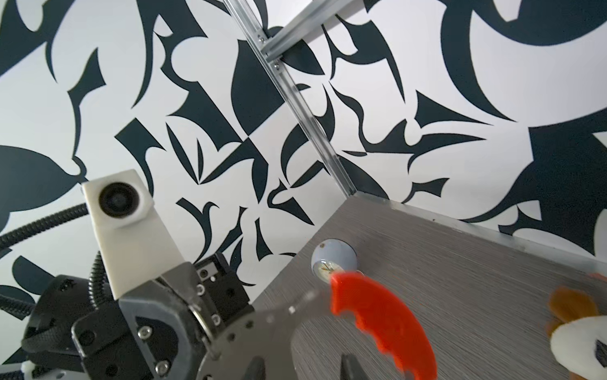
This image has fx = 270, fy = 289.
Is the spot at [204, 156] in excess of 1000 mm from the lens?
Nope.
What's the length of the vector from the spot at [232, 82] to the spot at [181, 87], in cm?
11.3
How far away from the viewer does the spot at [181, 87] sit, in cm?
61.5
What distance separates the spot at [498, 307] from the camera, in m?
0.364
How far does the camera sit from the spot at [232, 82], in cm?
66.0
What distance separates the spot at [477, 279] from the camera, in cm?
40.7
